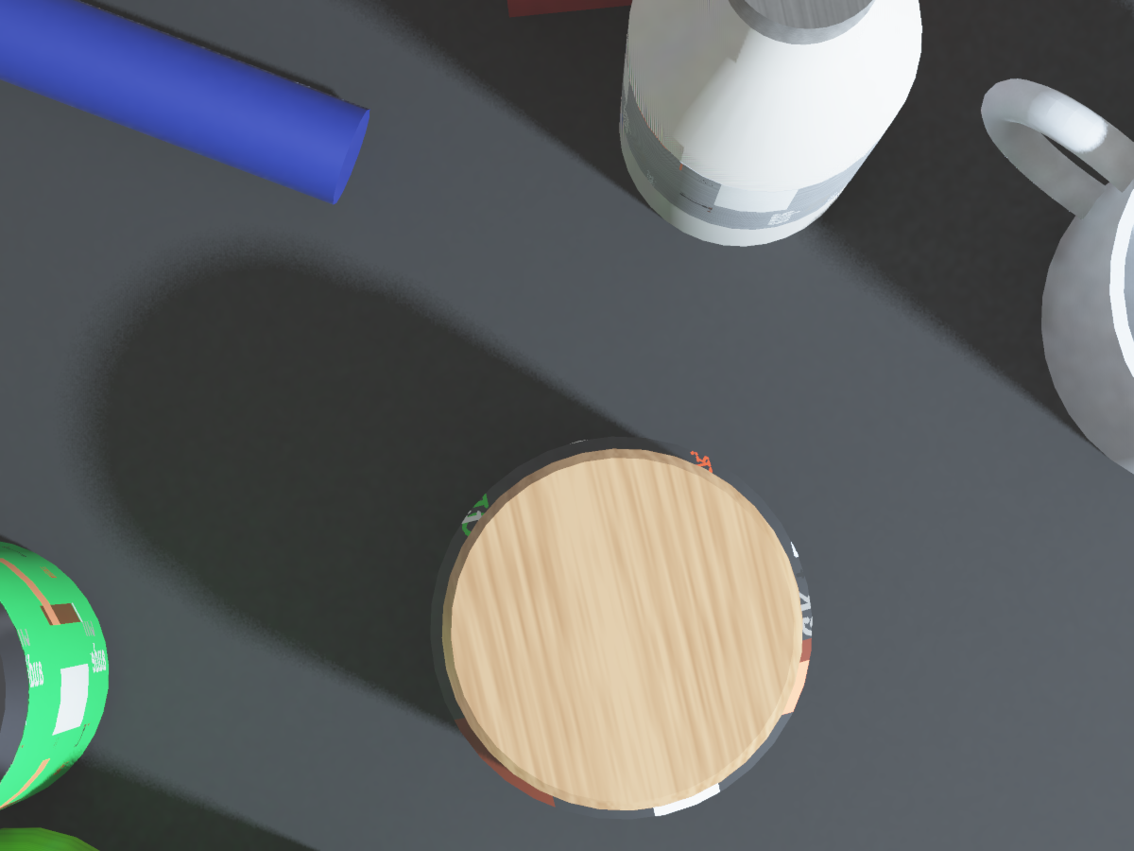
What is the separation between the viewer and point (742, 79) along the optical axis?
611 millimetres

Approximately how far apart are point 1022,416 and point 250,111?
0.203 meters

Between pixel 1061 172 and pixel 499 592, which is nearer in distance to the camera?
pixel 499 592

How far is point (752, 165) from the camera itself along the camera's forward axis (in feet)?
2.103

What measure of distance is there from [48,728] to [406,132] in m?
0.182

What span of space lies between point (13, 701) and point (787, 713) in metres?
0.166

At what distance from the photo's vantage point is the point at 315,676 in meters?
0.779

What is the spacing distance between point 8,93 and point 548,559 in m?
0.209

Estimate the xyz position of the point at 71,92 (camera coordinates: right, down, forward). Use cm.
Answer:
(-12.0, -8.1, 76.5)

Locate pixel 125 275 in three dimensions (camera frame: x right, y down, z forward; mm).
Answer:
(-109, -37, 784)

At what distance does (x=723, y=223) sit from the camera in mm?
737

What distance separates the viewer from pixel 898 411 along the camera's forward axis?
782 mm

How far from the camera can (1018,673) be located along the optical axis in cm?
77.9

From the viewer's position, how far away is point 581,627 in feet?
2.198

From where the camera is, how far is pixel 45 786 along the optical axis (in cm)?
76.4

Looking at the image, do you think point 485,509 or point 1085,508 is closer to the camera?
point 485,509
